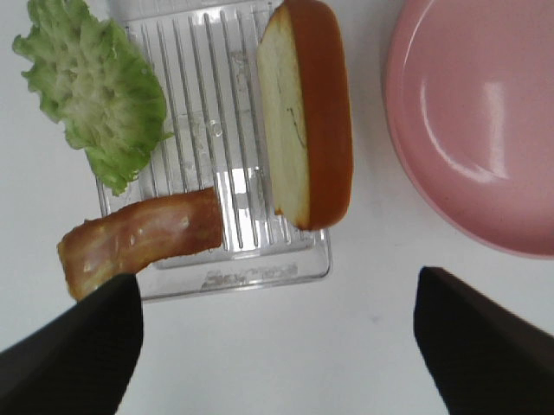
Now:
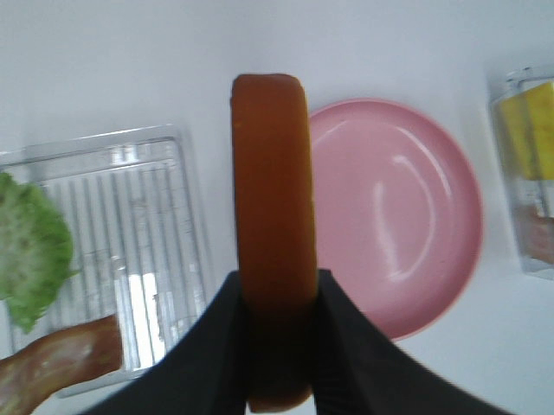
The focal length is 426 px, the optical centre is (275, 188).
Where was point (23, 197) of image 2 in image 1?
[104, 37]
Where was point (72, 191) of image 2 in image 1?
[160, 36]
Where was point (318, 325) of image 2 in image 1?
on the gripper
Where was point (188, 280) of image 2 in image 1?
hidden
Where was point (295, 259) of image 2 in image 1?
moved
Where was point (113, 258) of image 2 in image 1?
[210, 122]
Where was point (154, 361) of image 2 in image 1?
[256, 244]
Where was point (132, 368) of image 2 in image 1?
[233, 249]
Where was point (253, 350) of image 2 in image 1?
moved
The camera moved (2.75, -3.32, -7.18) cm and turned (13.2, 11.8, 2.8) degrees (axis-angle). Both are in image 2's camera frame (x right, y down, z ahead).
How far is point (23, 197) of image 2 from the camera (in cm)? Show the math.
Same point in image 1: (104, 37)
Lens distortion: small
Without the rotation = (104, 37) rotated by (-13.2, -11.8, -2.8) degrees = (-1, 142)
Shift in y = 142 − 197 = -55 px
Pixels from centre = 142 − 188 = -46 px
Depth = (focal length × move down − pixels from centre × move ahead) ÷ shift = (426 × (-3.32) − (-46) × (-7.18)) ÷ (-55) = (-1414.32 − 330.28) ÷ (-55) = -1744.6 ÷ (-55) = 31.7 cm
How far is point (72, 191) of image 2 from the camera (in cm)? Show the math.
Same point in image 1: (160, 36)
Lens distortion: small
Without the rotation = (160, 36) rotated by (-13.2, -11.8, -2.8) degrees = (63, 141)
Shift in y = 141 − 191 = -50 px
Pixels from centre = 141 − 188 = -47 px
Depth = (focal length × move down − pixels from centre × move ahead) ÷ shift = (426 × (-3.32) − (-47) × (-7.18)) ÷ (-50) = (-1414.32 − 337.46) ÷ (-50) = -1751.78 ÷ (-50) = 35.0 cm
